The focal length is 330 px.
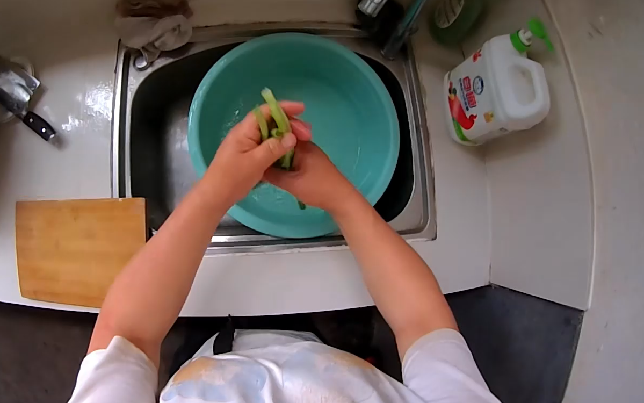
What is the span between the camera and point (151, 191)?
690mm

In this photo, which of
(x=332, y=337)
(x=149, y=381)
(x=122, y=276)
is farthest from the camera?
(x=332, y=337)

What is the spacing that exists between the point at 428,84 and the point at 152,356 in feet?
2.147

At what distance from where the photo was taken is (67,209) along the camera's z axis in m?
0.454

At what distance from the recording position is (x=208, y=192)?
1.072 ft

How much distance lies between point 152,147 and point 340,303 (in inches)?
20.90

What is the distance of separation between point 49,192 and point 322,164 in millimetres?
510

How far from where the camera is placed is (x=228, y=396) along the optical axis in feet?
0.796

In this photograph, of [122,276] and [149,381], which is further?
[122,276]

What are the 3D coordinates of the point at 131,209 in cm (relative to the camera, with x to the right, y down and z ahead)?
(-31.7, 1.4, 48.5)

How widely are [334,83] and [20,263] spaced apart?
2.387 ft

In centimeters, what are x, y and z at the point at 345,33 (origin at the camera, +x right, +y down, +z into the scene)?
(5.9, -32.6, 58.5)

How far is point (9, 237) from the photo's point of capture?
0.428 metres

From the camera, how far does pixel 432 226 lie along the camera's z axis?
0.600m

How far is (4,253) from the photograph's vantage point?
1.378 feet

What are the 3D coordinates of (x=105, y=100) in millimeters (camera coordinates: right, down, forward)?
(-392, -191, 491)

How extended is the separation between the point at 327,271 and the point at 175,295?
27.8 cm

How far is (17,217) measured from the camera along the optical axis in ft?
1.430

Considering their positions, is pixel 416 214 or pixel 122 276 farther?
pixel 416 214

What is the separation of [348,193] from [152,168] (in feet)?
1.660

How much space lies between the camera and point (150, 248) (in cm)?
31.2

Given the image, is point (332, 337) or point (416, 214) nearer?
point (416, 214)

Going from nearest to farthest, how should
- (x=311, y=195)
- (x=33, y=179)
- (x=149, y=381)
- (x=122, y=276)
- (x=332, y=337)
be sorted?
(x=149, y=381), (x=122, y=276), (x=311, y=195), (x=33, y=179), (x=332, y=337)
